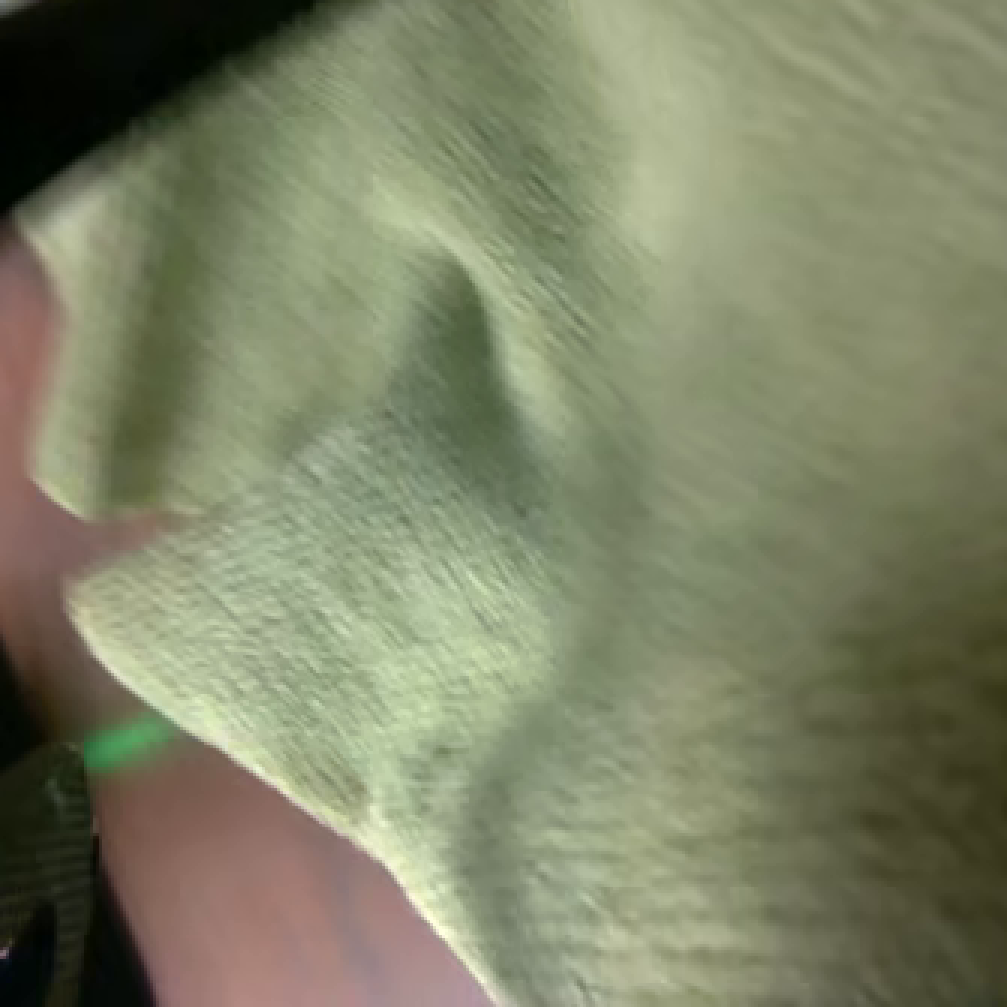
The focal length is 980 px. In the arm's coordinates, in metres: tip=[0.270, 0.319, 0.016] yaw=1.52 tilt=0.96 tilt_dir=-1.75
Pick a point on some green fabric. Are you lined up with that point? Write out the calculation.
Green fabric: at (704, 302)
Where the gripper would land if it went straight down: (556, 731)
Offset right in the image: about 0.010 m
Offset up in the image: about 0.050 m
Image right, in the arm's axes = (cos(yaw), sin(yaw)) = (cos(1.52), sin(1.52)) = (0.051, 0.999)
Image up, in the arm's axes = (-sin(yaw), cos(yaw)) = (-0.999, 0.051)
Move = offset right * image right + offset up * image up = 0.010 * (0.051, 0.999) + 0.050 * (-0.999, 0.051) = (-0.049, 0.013) m
Goal = tip + move = (0.270, 0.319) + (-0.049, 0.013) = (0.221, 0.332) m
Distance to move = sqrt((-0.049)^2 + 0.013^2) = 0.051 m
Lined up (within 0.02 m)? 0.051 >= 0.02, so no
